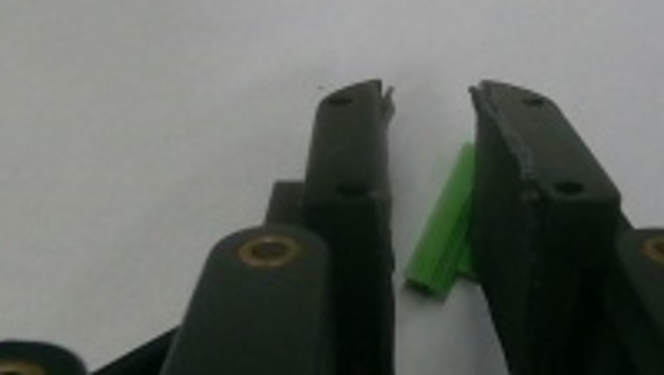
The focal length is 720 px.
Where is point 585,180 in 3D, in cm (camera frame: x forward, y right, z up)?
(7.8, 2.8, 0.1)

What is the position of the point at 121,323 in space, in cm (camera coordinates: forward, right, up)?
(10.6, -3.0, -2.0)

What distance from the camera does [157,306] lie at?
0.107 m

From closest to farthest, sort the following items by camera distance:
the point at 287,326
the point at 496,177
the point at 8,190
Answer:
1. the point at 287,326
2. the point at 496,177
3. the point at 8,190

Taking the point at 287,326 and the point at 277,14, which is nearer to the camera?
the point at 287,326

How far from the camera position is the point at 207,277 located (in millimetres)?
72

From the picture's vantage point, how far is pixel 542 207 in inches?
3.02

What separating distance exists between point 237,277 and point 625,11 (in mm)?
90

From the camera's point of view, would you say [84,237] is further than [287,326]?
Yes

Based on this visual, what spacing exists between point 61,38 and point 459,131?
2.55 inches

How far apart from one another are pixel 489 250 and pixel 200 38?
0.191 ft

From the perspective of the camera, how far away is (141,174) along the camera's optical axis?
11.2cm

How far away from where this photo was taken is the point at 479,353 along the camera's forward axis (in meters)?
0.108

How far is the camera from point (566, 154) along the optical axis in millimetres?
84

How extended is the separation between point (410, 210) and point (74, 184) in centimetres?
5.1

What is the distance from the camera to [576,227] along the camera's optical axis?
0.076 meters

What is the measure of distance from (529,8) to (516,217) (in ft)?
0.182

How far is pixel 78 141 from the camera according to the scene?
113mm

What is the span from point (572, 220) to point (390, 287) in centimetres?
2.2

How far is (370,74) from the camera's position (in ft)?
0.389

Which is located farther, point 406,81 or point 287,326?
point 406,81

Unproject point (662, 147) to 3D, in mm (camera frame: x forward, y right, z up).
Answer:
(119, 56, 7)

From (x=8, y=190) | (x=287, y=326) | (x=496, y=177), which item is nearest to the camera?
(x=287, y=326)
